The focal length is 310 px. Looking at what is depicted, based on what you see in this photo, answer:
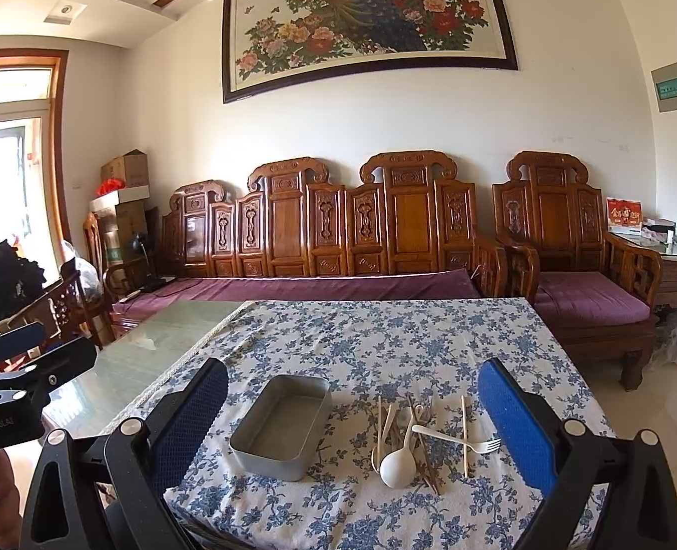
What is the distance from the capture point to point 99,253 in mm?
1662

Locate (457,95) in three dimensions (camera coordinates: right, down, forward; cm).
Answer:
(63.9, -98.3, 138.8)

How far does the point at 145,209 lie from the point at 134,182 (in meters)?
0.255

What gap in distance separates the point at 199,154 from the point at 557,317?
7.365ft

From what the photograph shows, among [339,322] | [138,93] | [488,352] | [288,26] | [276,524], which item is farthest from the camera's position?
[138,93]

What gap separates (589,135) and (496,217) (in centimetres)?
84.2

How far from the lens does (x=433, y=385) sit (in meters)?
0.573

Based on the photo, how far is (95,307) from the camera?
1537 mm

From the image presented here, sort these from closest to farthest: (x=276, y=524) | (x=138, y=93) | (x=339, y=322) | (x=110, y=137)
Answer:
1. (x=276, y=524)
2. (x=339, y=322)
3. (x=138, y=93)
4. (x=110, y=137)

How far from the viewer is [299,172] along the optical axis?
1.706 meters

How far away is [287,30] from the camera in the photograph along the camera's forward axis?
1.461 m

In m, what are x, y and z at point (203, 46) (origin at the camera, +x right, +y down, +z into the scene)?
(-0.992, -1.640, 1.609)

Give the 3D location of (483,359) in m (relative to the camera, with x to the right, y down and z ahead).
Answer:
(0.326, 0.191, 0.627)

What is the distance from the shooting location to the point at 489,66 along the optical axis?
4.155ft

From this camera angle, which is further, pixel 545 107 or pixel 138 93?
pixel 138 93

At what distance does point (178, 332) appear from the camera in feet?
2.997

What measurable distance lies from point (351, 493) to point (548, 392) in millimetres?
418

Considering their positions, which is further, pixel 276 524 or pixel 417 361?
pixel 417 361

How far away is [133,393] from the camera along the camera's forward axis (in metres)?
0.598

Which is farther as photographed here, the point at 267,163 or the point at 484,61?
the point at 267,163

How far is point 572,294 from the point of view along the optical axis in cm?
101.9

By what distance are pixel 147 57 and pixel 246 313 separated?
244.6cm

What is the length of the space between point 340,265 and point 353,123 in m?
0.808
